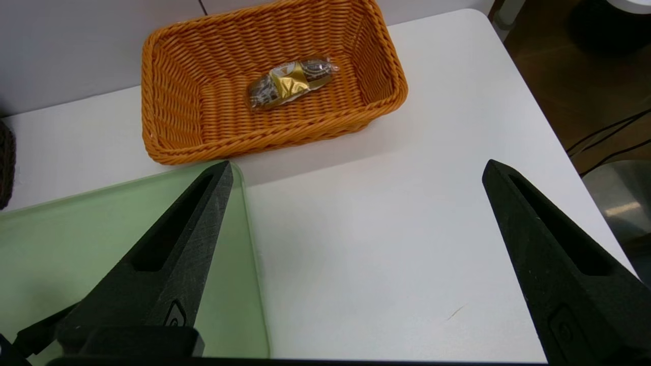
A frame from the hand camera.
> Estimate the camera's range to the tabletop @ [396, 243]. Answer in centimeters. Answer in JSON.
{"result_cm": 38.9}
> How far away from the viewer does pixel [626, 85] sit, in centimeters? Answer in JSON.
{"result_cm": 127.0}
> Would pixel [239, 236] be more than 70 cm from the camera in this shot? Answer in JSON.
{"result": false}
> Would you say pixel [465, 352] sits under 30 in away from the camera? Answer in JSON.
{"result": true}
